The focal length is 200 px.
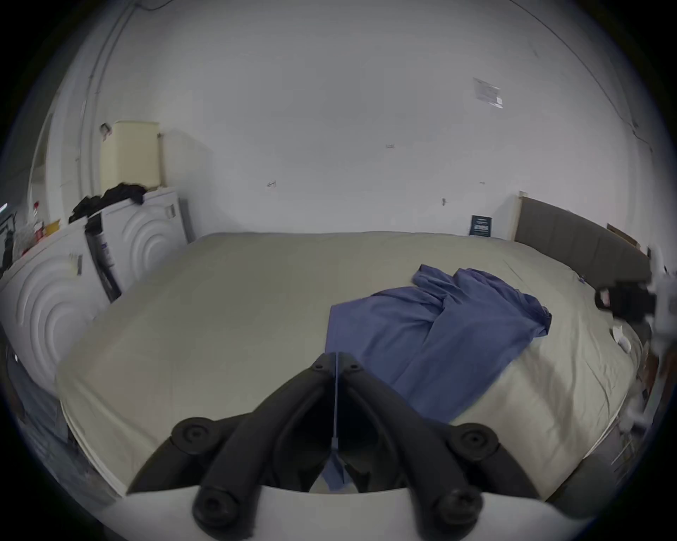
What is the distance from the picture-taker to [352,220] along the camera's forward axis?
1.087m

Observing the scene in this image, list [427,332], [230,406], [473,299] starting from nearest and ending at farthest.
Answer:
[230,406]
[427,332]
[473,299]

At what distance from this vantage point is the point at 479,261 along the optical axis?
2.236 ft

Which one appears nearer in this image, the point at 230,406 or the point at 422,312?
the point at 230,406

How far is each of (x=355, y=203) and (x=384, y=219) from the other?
0.625ft

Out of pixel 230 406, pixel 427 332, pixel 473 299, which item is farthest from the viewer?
pixel 473 299

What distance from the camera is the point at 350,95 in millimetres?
772

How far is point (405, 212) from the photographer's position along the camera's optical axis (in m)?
1.060

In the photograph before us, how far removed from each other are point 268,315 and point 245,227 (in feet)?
2.876

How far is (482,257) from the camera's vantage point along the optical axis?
72.1 centimetres

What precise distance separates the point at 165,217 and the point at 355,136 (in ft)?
3.653

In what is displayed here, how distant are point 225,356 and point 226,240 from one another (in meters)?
0.786

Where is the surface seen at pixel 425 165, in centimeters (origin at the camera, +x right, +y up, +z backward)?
(47.7, 58.4, -93.6)

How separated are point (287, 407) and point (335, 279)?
50.8 cm

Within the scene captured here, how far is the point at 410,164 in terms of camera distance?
939 mm

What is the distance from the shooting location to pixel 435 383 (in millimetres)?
263

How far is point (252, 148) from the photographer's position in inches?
35.31

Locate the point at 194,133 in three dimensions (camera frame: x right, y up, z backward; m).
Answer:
(-0.882, 0.846, -0.815)

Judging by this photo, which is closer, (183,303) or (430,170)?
(183,303)

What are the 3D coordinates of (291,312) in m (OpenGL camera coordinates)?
(-0.107, -0.094, -0.434)

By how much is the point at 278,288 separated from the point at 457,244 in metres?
0.839

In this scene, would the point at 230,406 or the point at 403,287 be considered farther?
the point at 403,287

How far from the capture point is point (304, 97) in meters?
0.772
